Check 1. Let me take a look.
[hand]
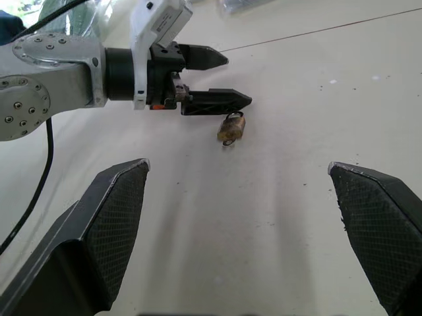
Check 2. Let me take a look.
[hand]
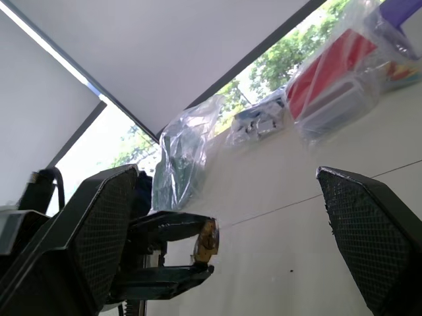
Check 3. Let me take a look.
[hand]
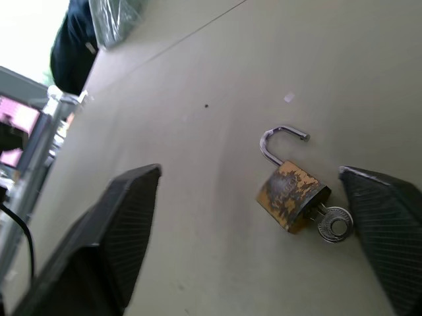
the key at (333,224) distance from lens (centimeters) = 9.5
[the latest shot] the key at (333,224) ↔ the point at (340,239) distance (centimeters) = 0.6
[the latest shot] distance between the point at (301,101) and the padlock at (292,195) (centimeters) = 5.5
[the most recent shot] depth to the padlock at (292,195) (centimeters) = 10.0
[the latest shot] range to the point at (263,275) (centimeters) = 10.9
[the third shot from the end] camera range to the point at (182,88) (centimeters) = 22.5
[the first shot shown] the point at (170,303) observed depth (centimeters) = 16.3
